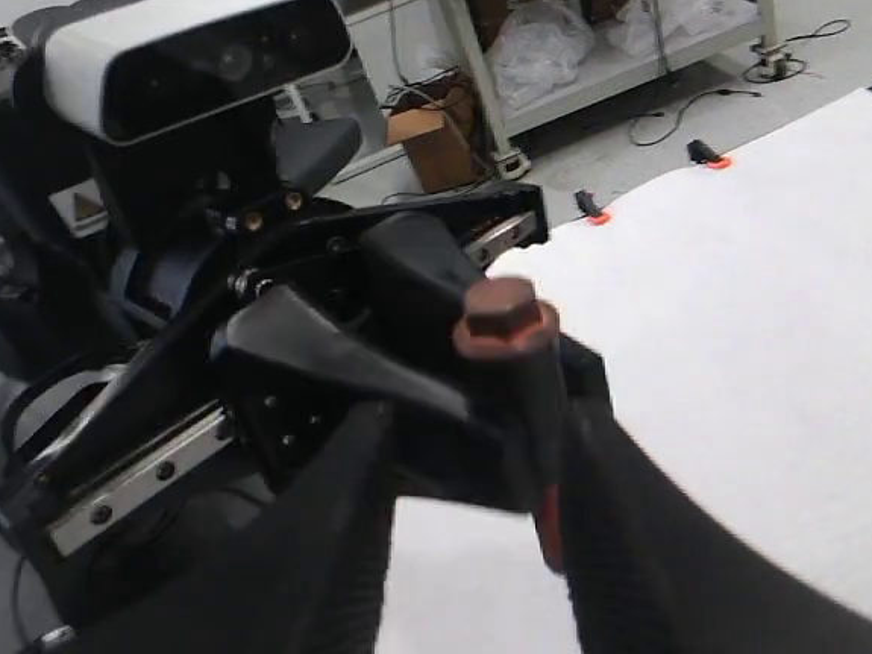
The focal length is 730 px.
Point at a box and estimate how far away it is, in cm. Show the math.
Position in the image: (437, 144)
Edge pixels: (387, 137), (473, 133)
Size in the image = sqrt((473 - 387)**2 + (137 - 133)**2) = 86 px
Real size ~ 34.3 cm
Depth = focal length * real size / size in the image = 730 * 34.3 / 86 = 291.2 cm
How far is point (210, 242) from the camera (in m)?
0.191
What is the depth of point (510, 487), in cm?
13.3
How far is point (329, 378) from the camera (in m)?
0.145
